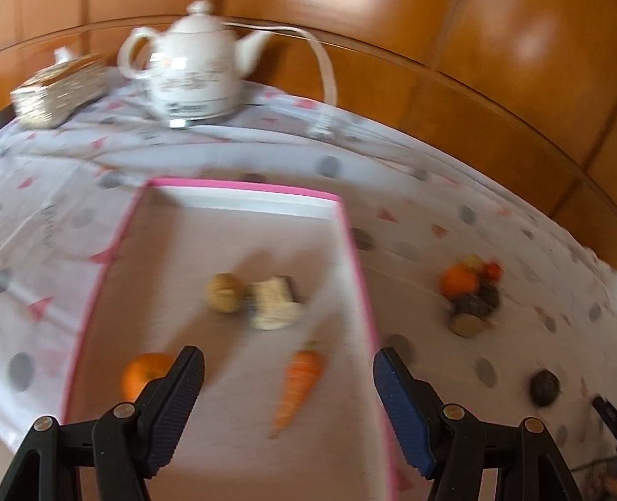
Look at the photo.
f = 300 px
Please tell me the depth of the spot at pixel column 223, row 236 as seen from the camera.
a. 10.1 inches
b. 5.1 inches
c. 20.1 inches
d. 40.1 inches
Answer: a
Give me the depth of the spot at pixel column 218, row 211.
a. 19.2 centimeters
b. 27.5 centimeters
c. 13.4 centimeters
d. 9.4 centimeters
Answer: b
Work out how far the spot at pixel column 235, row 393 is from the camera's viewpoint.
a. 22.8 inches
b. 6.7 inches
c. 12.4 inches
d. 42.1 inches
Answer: b
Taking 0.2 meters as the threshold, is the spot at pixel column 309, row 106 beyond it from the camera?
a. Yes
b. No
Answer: a
